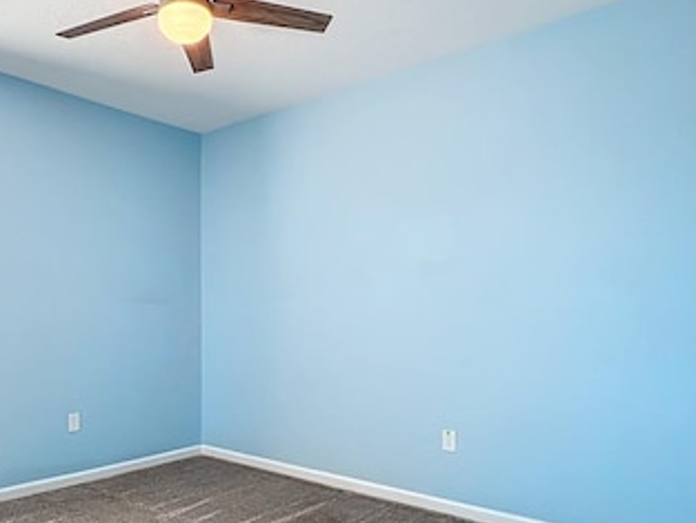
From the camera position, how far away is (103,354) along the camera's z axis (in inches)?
156

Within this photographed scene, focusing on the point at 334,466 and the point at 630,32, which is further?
the point at 334,466

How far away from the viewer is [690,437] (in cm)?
303

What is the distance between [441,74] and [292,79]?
864 millimetres

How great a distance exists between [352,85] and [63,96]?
1.88 meters

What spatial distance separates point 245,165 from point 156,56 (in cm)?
131

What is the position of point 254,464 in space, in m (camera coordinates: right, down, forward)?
(-0.70, 1.50, 4.34)

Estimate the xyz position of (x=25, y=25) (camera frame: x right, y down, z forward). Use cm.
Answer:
(-163, -119, 294)

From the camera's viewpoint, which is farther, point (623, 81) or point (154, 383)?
point (154, 383)

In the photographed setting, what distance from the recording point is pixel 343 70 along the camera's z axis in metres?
3.85

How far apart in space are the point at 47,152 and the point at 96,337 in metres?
1.26

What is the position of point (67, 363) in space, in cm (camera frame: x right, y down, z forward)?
(-186, 67, 371)

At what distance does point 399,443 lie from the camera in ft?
12.3

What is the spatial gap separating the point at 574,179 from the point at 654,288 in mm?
643

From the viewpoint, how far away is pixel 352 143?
13.5 feet

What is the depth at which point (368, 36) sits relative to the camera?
342 centimetres

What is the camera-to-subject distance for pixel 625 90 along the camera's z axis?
3.32m

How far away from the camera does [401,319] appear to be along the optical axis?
12.6 feet

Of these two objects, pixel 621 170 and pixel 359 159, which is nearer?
pixel 621 170

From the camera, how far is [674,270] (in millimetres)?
3135

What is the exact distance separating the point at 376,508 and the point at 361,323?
113 centimetres
